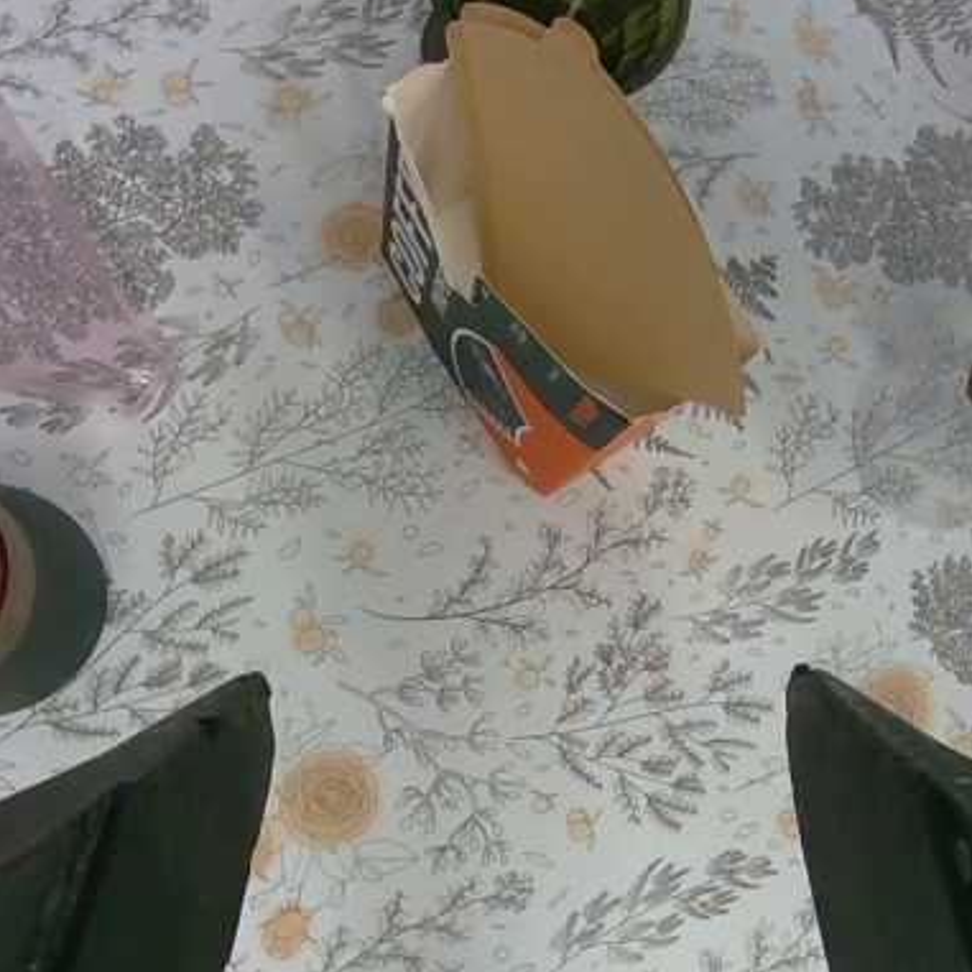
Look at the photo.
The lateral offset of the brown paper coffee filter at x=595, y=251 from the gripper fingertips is 0.8 inches to the right.
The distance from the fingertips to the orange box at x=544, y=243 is 9.0 inches.
